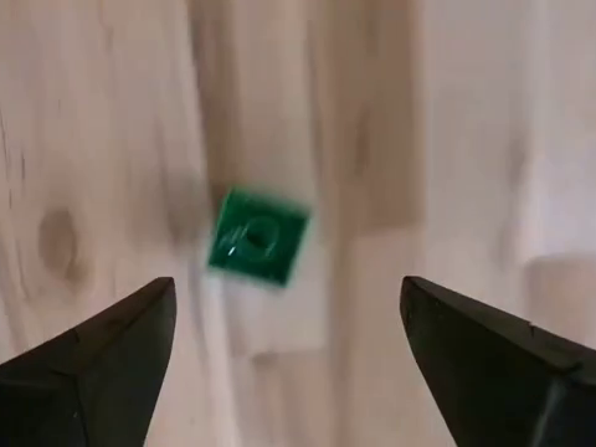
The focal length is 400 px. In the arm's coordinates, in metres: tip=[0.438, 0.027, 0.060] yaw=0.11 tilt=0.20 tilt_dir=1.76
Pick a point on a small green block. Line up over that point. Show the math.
Small green block: pixel (257, 235)
Going straight down, the gripper lands at: (285, 257)
Gap right in the image ≈ -0.010 m
Gap up in the image ≈ 0.008 m
Image right, in the arm's axes = (cos(yaw), sin(yaw)) = (cos(0.11), sin(0.11)) = (0.994, 0.110)
Image up, in the arm's axes = (-sin(yaw), cos(yaw)) = (-0.110, 0.994)
Move = gap right × image right + gap up × image up = -0.010 × (0.994, 0.110) + 0.008 × (-0.110, 0.994) = (-0.011, 0.007) m
Goal = tip + move = (0.438, 0.027) + (-0.011, 0.007) = (0.427, 0.034) m
Distance to move = √((-0.011)² + 0.007²) = 0.013 m
Lined up to begin with (within 0.02 m)? 0.013 < 0.02, so yes
